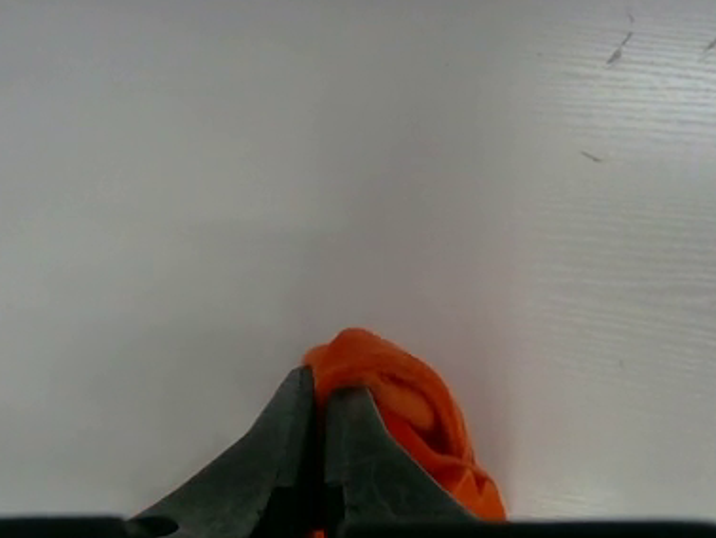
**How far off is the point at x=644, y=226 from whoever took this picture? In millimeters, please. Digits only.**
381

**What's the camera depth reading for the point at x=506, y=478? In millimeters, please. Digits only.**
409

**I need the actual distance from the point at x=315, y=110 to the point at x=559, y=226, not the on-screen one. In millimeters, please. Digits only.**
147

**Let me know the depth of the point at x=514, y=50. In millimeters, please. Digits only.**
390

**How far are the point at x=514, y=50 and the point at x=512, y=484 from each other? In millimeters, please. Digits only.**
232

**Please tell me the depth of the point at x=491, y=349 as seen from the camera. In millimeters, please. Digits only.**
405

